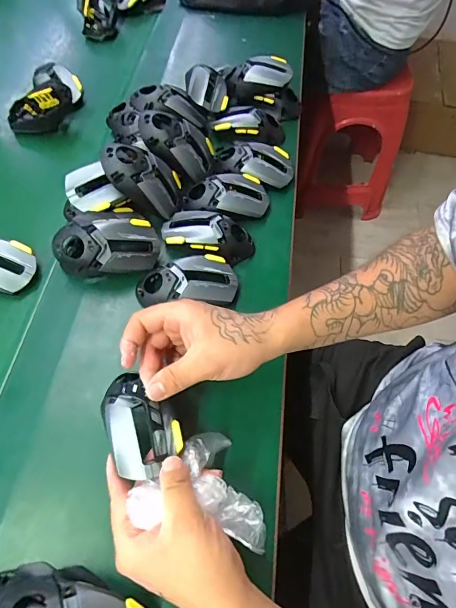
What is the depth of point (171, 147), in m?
0.515
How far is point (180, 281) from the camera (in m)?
0.446
